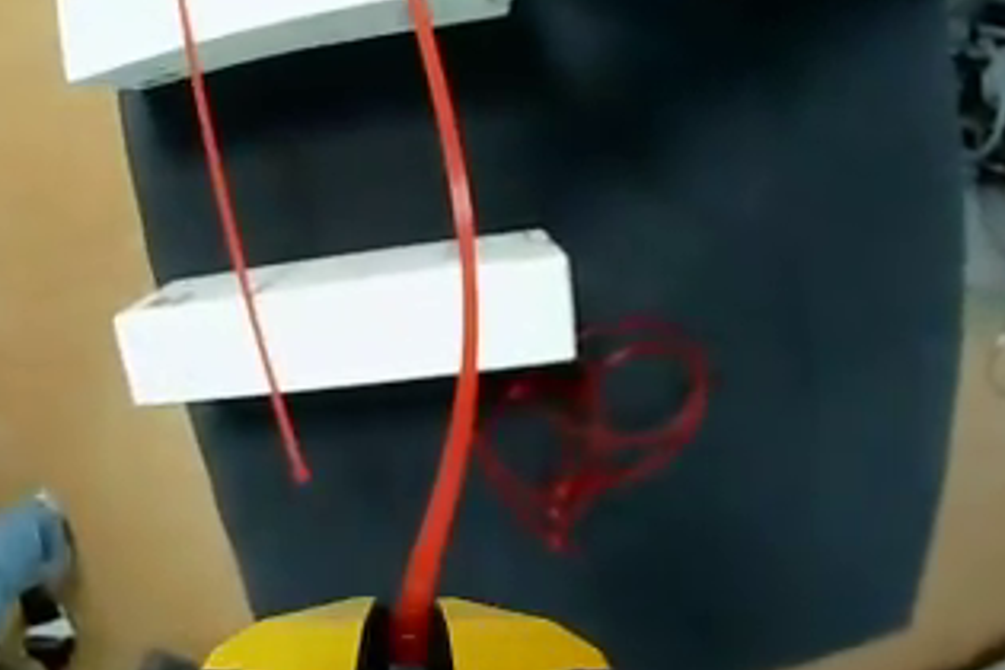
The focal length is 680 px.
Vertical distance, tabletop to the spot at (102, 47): 11.2 centimetres.
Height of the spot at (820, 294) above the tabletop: 0.0 centimetres.
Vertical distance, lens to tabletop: 48.4 centimetres.
